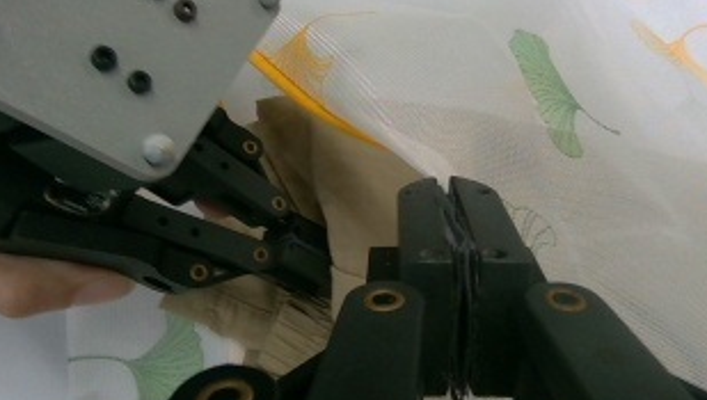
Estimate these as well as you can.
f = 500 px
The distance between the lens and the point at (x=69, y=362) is 9.0 inches.
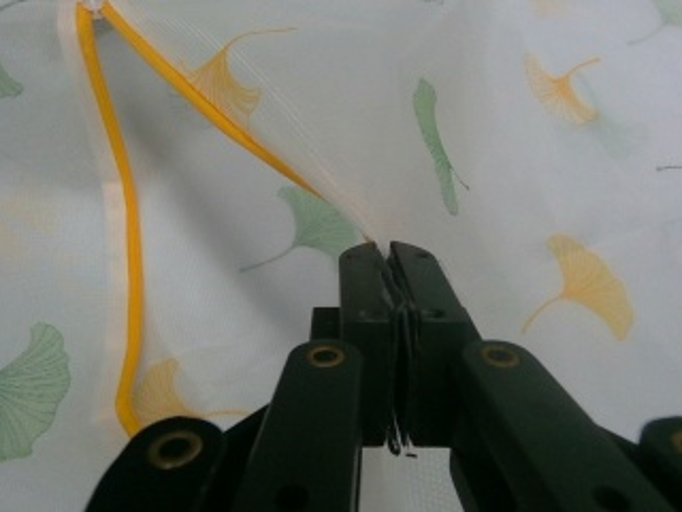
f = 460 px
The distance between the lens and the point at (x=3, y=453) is 7.3 inches.
